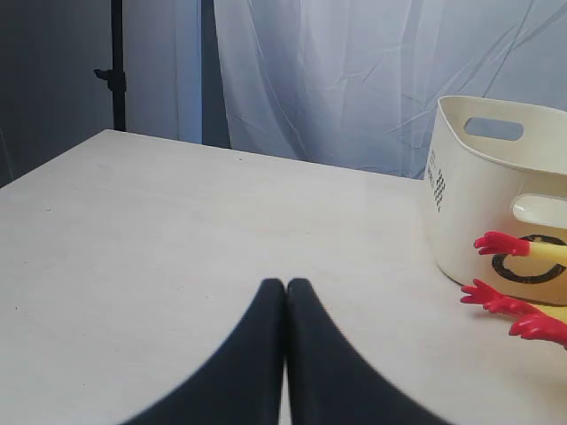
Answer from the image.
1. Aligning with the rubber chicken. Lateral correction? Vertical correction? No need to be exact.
7 inches right and 4 inches down
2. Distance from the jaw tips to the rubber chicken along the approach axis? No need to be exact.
Around 6 inches
